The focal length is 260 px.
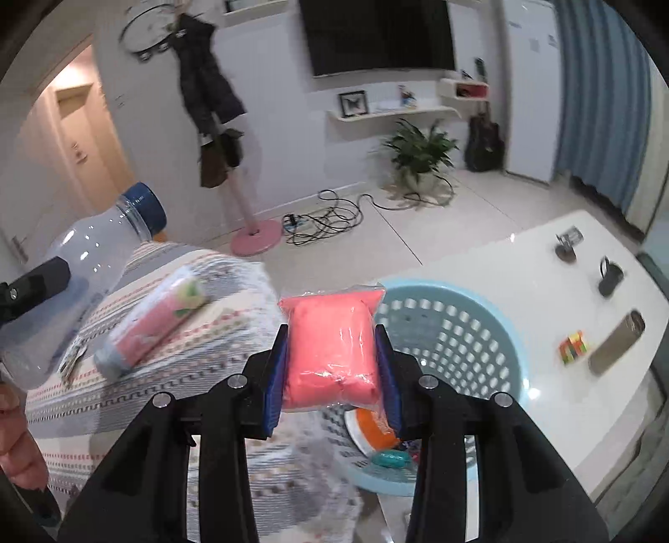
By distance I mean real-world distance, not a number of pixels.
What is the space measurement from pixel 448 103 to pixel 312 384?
7.021 feet

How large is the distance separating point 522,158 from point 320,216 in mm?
1786

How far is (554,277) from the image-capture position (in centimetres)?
56.0

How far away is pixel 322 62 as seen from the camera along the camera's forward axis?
1.164 metres

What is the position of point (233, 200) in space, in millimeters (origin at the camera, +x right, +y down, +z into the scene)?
(-700, -493, 1655)

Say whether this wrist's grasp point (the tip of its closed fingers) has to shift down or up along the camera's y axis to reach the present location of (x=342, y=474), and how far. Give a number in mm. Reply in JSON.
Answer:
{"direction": "down", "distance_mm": 127}

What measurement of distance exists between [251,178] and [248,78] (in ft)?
2.264

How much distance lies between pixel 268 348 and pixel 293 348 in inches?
5.50

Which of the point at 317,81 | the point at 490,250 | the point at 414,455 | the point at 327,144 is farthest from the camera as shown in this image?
the point at 327,144

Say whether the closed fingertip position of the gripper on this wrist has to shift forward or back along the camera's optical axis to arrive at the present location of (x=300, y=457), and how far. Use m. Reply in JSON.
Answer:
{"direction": "forward", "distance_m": 0.030}

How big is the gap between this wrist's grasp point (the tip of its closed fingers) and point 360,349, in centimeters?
3.2

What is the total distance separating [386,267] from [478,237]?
0.597m

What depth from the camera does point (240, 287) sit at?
0.933 feet

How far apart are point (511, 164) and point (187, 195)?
258.4 cm

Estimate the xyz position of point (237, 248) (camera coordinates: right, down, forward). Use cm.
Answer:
(-62.1, -14.4, 158.0)

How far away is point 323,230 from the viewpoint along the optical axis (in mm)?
1561

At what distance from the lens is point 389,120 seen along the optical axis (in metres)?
1.565

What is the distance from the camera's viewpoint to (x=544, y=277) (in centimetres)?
57.2

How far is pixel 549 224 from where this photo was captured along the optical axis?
0.718 m

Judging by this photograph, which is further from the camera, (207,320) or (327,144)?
(327,144)

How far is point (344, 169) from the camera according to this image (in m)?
1.739

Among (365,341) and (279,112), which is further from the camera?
(279,112)

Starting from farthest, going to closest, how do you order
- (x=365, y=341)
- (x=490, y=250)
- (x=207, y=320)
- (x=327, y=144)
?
1. (x=327, y=144)
2. (x=490, y=250)
3. (x=207, y=320)
4. (x=365, y=341)

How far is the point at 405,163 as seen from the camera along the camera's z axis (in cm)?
154.8

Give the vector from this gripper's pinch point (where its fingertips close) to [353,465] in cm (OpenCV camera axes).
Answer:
(1.8, 15.2, 6.8)

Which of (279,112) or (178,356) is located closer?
(178,356)

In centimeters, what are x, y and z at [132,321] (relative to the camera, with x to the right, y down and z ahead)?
(-21.4, 5.3, 20.8)
